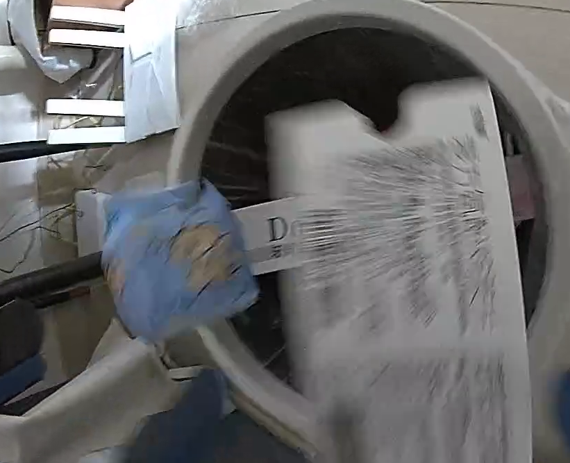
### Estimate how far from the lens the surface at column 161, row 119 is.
It's about 63.4cm away.

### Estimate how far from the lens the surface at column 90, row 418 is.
It's about 46.2cm away.

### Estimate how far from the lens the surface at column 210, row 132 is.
It's about 26.4cm away.

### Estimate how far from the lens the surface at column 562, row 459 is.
It's about 35.5cm away.

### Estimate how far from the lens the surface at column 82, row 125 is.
It's about 66.2cm away.

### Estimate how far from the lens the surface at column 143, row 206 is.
It's about 20.5cm away.

